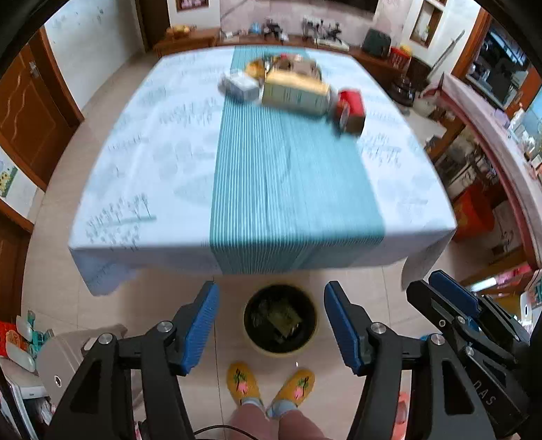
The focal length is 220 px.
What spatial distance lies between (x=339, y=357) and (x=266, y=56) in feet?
3.428

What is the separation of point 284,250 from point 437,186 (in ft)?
1.055

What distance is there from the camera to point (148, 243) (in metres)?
0.232

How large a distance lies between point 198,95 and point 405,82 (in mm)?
1935

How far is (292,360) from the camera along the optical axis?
27.91 inches

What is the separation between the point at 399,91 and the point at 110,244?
217.4 cm

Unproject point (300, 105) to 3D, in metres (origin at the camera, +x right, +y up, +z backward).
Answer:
(0.053, 0.208, -0.347)

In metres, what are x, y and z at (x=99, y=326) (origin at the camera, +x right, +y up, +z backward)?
(-0.807, -0.490, -0.673)

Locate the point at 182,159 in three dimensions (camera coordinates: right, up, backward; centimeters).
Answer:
(-13.1, 9.2, -29.2)

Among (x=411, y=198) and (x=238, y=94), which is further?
(x=238, y=94)

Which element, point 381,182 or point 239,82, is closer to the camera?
point 381,182

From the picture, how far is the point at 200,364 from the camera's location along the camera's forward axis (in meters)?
0.677

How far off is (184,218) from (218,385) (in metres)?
0.769

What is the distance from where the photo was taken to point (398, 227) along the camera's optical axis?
0.267 meters

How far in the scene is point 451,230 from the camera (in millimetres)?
280

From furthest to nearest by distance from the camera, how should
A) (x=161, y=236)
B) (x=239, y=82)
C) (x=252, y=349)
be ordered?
(x=252, y=349)
(x=239, y=82)
(x=161, y=236)

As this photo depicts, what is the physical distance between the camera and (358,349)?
65 millimetres

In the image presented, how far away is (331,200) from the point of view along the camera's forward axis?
10.91 inches

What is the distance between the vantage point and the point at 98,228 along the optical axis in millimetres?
233

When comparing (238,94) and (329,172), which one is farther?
(238,94)

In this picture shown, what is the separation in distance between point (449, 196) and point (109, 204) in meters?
1.734

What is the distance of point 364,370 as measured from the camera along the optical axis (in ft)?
0.193

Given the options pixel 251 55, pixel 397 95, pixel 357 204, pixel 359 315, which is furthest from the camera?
pixel 397 95
